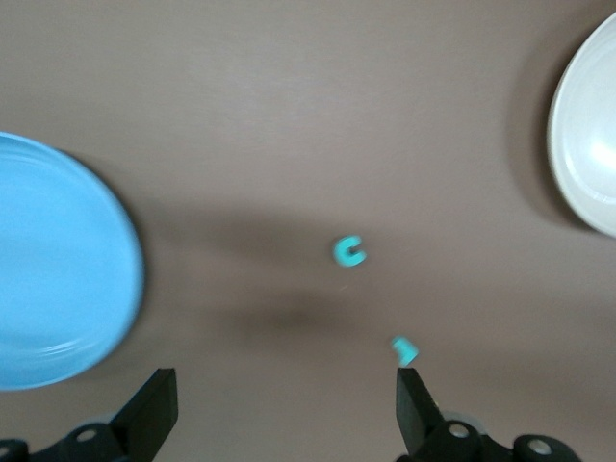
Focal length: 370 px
Sideways and up-down adjustment to point the claw at the blue plate near (58,261) (centimeters)? A rough figure will do. Positive means right and up. Answer: -19, 3
Need to know: does aligning with the cream plate near (587,126) require a leftward move of the jaws? Answer: Nope
how far in front of the tool tip is the blue plate near (58,261), along the approach
(Unit: centimeters) A rough figure will do. Answer: 14
